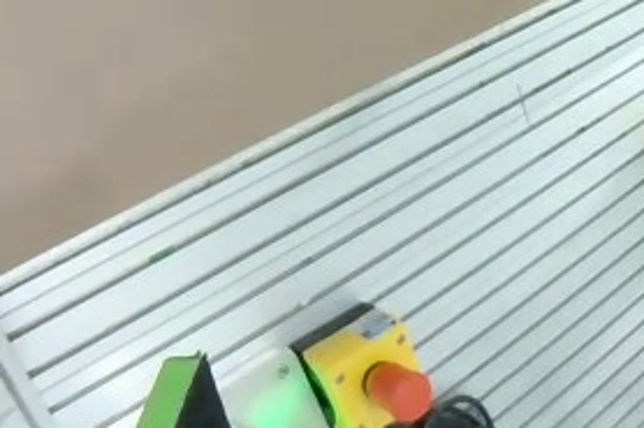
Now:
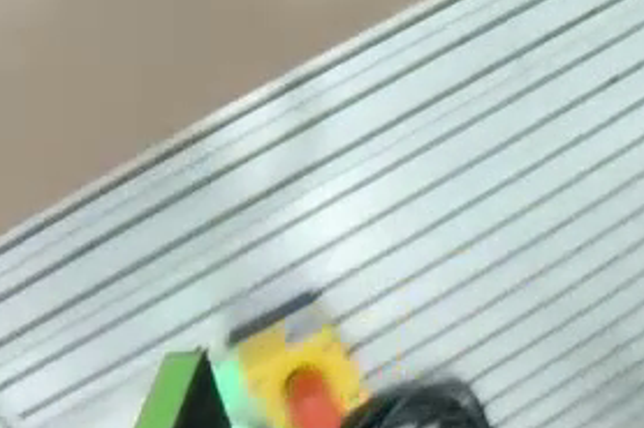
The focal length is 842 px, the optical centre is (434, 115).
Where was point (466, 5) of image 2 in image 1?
[488, 54]
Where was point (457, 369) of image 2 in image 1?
[470, 386]
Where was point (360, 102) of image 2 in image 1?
[409, 129]
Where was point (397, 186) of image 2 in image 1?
[431, 207]
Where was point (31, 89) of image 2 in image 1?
[252, 35]
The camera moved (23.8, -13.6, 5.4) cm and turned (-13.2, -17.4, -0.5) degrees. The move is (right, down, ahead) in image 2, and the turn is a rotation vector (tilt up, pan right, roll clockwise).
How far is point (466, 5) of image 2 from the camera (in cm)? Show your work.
In image 1: (488, 54)
Lens distortion: small
Without the rotation = (488, 54) rotated by (13.2, 17.4, 0.5) degrees = (770, -160)
Parallax in x = 770 − 466 = 304 px
Pixels from centre = 770 − 434 = 336 px
Depth = (focal length × move right − pixels from centre × move ahead) / parallax = (842 × 23.8 − 336 × 5.4) / 304 = (20039.6 − 1814.4) / 304 = 18225.2 / 304 = 60.0 cm
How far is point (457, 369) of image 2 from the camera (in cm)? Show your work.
In image 1: (470, 386)
Lens distortion: too large to triangulate
Estimated depth ≈ 69.1 cm
